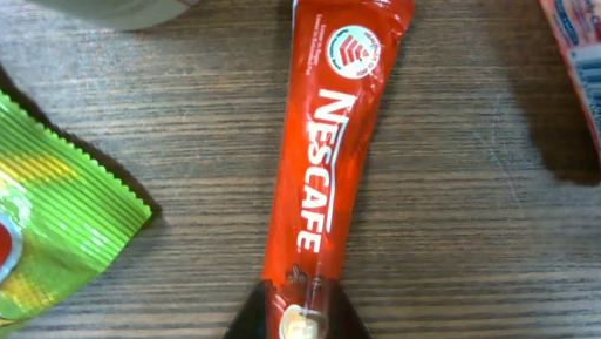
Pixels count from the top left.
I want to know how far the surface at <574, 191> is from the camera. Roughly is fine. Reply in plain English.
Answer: The camera is 124 millimetres from the surface at <574, 191>.
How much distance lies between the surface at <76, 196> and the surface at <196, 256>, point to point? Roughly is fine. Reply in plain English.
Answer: Around 42 millimetres, point to point.
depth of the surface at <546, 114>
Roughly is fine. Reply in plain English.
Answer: It's roughly 120 millimetres from the lens.
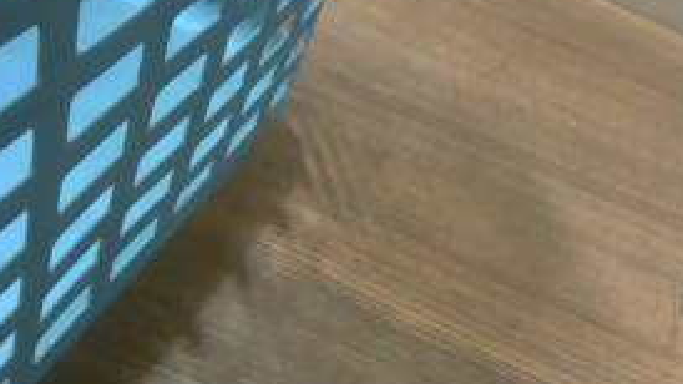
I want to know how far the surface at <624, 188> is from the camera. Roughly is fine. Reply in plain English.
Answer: The camera is 448 millimetres from the surface at <624, 188>.
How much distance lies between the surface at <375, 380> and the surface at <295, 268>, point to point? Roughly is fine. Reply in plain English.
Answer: Around 62 millimetres, point to point.
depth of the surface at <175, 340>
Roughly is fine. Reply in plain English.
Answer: It's roughly 310 millimetres from the lens.
